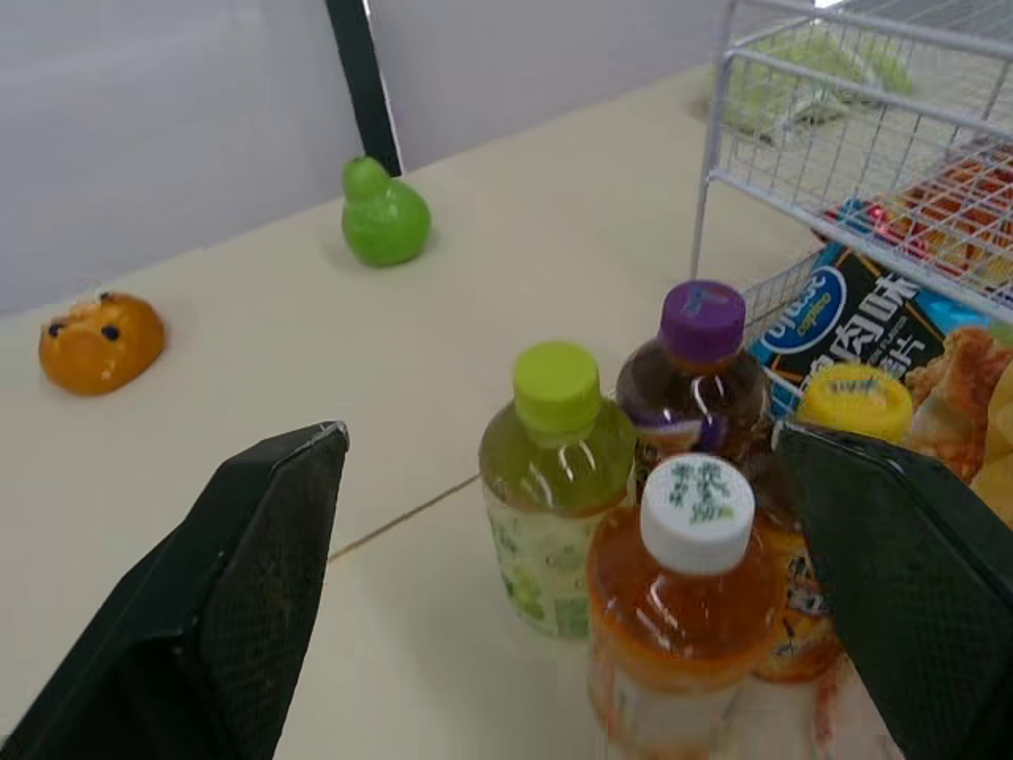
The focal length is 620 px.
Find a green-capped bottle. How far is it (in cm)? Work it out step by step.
Position in the image: (557, 447)
Opposite edges: (479, 466), (617, 505)
Size in the image = √((617 - 479)² + (505 - 466)²) = 143 px
Real size ≈ 5.2 cm
Depth = focal length × real size / size in the image = 620 × 5.2 / 143 = 22.5 cm
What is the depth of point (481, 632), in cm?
30.6
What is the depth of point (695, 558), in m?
0.161
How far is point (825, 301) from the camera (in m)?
0.316
